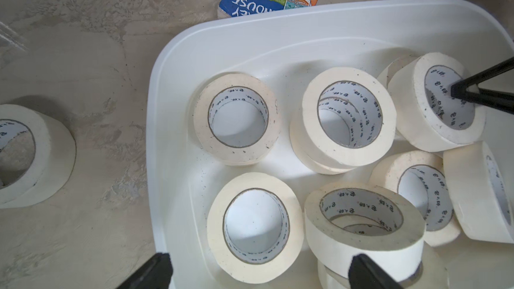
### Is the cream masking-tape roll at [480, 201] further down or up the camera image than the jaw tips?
Up.

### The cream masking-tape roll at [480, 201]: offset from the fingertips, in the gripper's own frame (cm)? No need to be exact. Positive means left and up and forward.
-24, -6, 11

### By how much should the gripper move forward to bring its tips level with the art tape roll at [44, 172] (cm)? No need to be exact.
13

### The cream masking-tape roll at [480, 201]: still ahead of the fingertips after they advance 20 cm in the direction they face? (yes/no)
No.

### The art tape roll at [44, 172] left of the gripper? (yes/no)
Yes.

